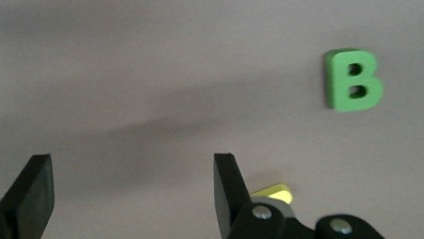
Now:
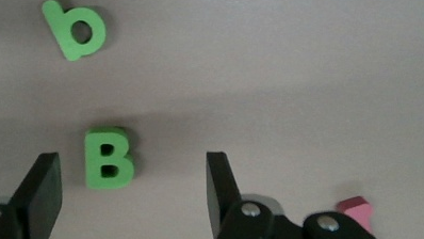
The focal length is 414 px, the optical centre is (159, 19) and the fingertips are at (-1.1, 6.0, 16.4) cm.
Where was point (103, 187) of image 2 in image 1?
[352, 108]
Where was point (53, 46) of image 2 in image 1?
out of view
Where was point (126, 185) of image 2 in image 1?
[375, 104]
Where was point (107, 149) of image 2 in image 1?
[354, 68]
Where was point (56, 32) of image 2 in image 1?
out of view
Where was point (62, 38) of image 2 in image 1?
out of view
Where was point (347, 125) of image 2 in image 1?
out of view
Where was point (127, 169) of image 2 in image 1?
[376, 87]
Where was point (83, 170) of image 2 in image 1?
[330, 92]
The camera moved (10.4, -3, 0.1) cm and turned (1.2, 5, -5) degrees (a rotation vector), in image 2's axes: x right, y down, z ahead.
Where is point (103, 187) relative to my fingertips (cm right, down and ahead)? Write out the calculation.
Same point in image 1: (352, 108)
Lens distortion: small
Corrected for the turn = (352, 108) rotated by (-1.2, -5, 5) degrees = (302, 128)
Parallax in x = 302 - 103 = 199 px
Pixels from centre = 302 - 159 = 143 px
Depth = (focal length · move right - pixels from centre · move ahead) / parallax = (414 · 10.4 - 143 · 0.1) / 199 = (4305.6 - 14.3) / 199 = 4291.3 / 199 = 21.6 cm
Right of the camera = (x - centre x) · depth / focal length = (103 - 159) · 21.6 / 414 = -2.9 cm
Down from the camera = (y - centre y) · depth / focal length = (187 - 19) · 21.6 / 414 = 8.8 cm
From the fingertips = (right, down, depth) - fingertips = (-2.9, 8.8, 21.6) - (-1.1, 6.0, 16.4) = (-1.8, 2.8, 5.2) cm
Between the fingers? no
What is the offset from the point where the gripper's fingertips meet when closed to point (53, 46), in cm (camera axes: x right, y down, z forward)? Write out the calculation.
Same point in image 1: out of view, so can't triangulate
Depth ≈ 20.9 cm
Right of the camera = (x - centre x) · depth / focal length = (53 - 159) · 20.9 / 414 = -5.4 cm
Down from the camera = (y - centre y) · depth / focal length = (46 - 19) · 20.9 / 414 = 1.4 cm
From the fingertips = (right, down, depth) - fingertips = (-5.4, 1.4, 20.9) - (-1.1, 6.0, 16.4) = (-4.3, -4.6, 4.5) cm
Between the fingers? no
